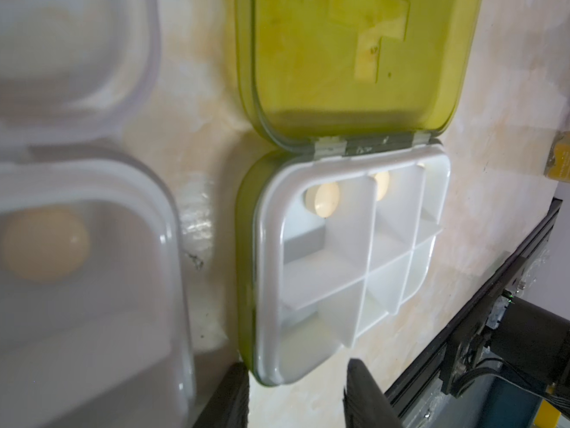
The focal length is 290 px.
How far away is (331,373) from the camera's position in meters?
0.138

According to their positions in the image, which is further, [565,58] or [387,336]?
[565,58]

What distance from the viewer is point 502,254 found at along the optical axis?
0.308 m

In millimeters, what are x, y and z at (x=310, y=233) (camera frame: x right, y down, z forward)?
(8, 5, 87)

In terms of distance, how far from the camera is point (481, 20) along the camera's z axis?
0.440ft

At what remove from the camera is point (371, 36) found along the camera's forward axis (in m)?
0.087

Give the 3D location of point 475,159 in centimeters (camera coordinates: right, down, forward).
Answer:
(11.8, -3.2, 17.7)

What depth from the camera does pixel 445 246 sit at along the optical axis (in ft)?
0.619

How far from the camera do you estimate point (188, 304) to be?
7.6cm

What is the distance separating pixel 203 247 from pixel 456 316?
0.267 meters

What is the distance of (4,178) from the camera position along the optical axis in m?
0.038

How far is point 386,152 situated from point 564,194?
1.979ft

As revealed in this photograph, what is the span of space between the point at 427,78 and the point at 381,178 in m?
0.050

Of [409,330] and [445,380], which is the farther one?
[445,380]

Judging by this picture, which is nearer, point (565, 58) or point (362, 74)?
point (362, 74)

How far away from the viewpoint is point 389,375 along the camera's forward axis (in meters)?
0.190

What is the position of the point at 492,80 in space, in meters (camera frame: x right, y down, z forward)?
(0.117, -0.070, 0.161)

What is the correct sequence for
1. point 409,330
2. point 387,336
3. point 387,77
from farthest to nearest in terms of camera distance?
1. point 409,330
2. point 387,336
3. point 387,77

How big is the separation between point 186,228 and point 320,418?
0.126 metres

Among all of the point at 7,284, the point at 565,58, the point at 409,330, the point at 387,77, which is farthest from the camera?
the point at 565,58

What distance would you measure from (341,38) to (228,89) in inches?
1.46

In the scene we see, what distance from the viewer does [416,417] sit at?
0.813 feet

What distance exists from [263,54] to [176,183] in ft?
0.113
